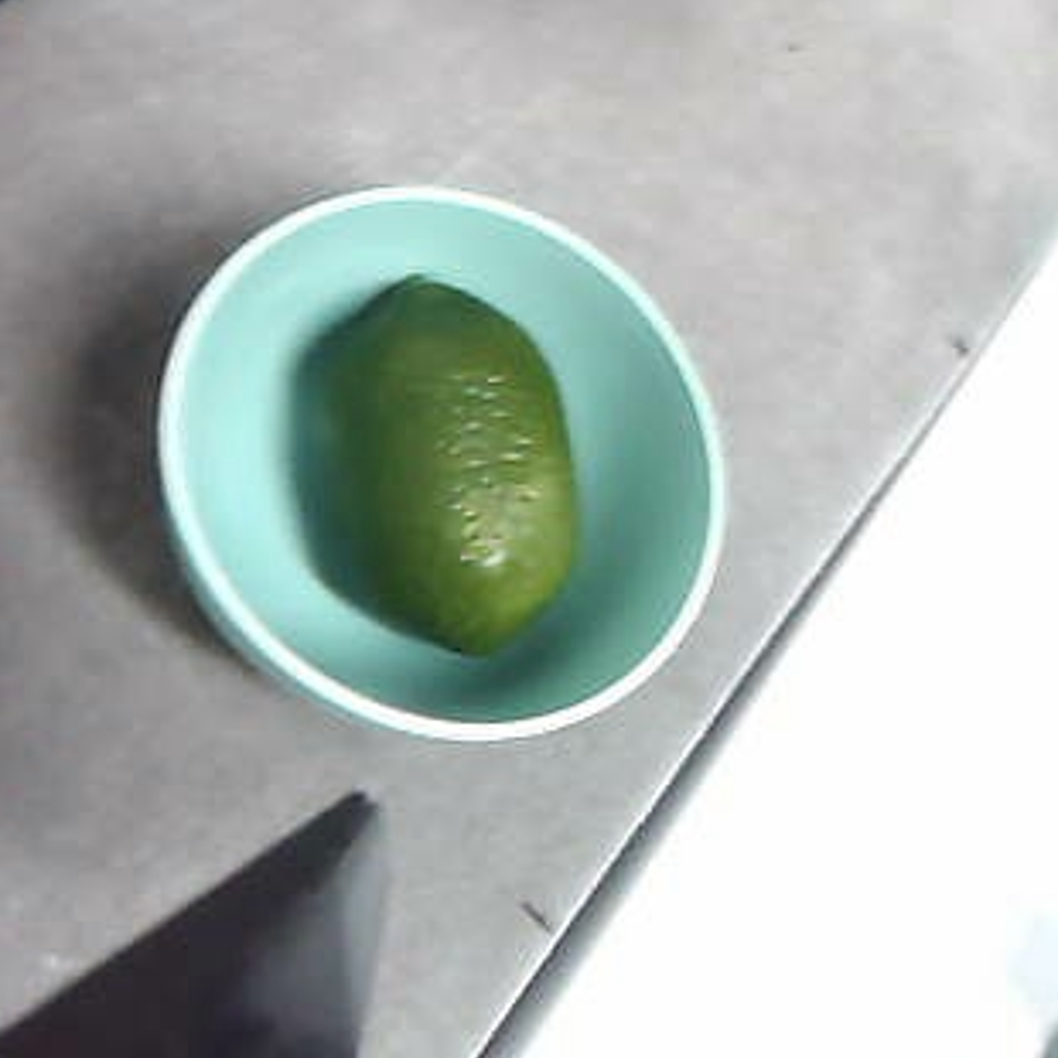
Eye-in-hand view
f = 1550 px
straight-line distance the avocado at (x=438, y=465) to the bowl at (x=199, y=373) ... 2.0 in
the avocado - width ... 1.9 in
the avocado measured length ... 3.2 in
measured depth of the avocado ... 12.8 in
